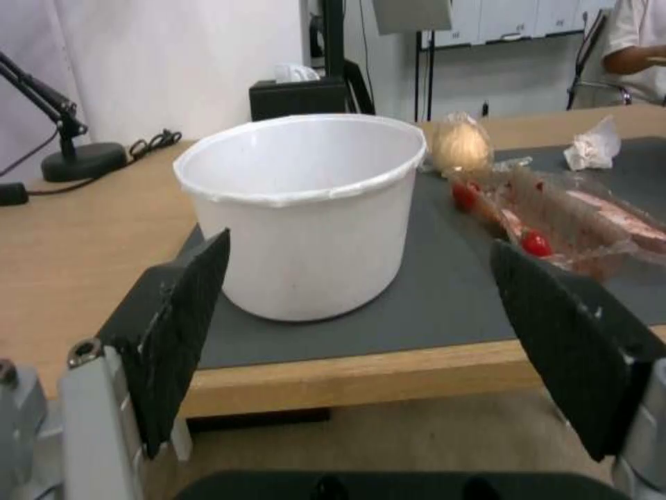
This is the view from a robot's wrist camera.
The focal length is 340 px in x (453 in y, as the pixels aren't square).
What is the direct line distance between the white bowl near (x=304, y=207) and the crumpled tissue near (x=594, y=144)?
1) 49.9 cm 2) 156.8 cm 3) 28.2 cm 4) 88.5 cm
1
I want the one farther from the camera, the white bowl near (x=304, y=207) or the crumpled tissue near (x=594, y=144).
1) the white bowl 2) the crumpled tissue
2
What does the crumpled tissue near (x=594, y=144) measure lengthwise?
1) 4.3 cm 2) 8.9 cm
2
